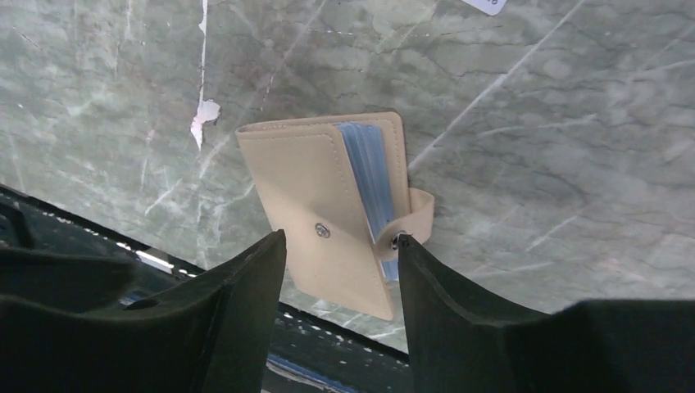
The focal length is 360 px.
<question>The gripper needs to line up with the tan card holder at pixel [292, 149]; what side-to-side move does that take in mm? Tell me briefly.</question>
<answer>21 millimetres left.</answer>
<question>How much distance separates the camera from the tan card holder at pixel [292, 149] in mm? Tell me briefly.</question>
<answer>About 154 millimetres.</answer>
